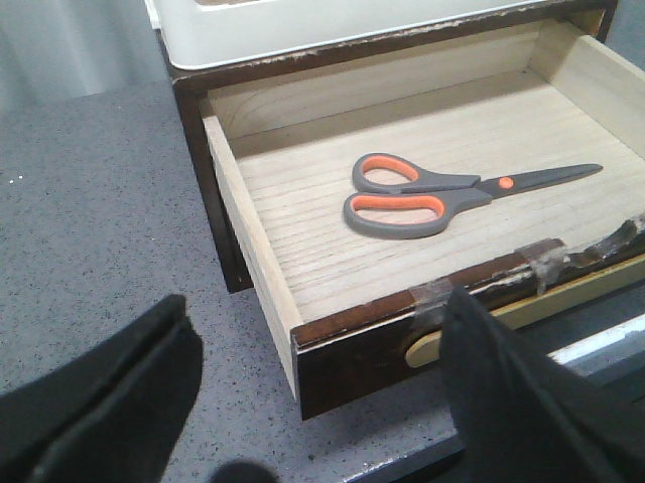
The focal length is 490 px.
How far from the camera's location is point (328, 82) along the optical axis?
1.270ft

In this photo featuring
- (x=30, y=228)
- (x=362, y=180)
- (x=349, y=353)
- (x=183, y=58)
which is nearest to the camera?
(x=349, y=353)

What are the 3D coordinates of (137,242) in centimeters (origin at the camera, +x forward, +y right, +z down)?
(49.7, -18.6, 2.3)

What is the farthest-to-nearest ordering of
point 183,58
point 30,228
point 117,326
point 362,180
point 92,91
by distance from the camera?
point 92,91
point 30,228
point 117,326
point 362,180
point 183,58

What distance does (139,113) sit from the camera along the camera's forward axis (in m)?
0.680

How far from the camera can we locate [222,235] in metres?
0.395

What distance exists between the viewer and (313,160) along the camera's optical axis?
1.239 feet

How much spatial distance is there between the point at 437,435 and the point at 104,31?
0.654 meters

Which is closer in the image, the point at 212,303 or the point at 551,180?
the point at 551,180

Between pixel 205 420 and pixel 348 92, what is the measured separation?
10.76 inches

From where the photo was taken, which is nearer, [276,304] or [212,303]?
[276,304]

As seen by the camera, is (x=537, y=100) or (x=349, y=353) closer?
(x=349, y=353)

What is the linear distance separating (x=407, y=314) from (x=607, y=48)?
0.312 m

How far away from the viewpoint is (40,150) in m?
0.624

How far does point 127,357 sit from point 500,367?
0.063 meters

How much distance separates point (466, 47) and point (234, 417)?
34.4 cm

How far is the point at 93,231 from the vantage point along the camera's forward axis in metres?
0.510

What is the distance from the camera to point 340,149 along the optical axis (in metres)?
0.386

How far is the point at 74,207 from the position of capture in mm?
539

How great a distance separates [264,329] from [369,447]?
0.126m

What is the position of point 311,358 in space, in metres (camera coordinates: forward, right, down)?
(0.204, -0.005, 0.058)

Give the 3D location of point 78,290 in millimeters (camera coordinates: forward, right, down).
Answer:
(455, -224, 65)

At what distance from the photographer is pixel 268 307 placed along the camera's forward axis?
0.848 ft
